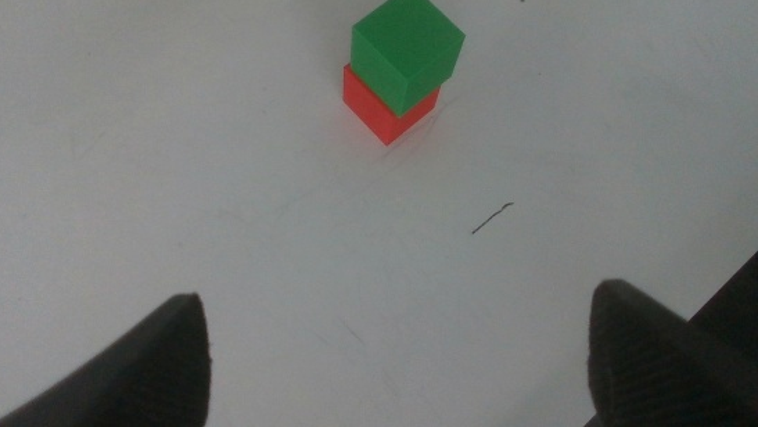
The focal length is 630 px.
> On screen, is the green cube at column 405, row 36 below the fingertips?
no
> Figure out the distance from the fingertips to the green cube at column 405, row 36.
26.3 centimetres
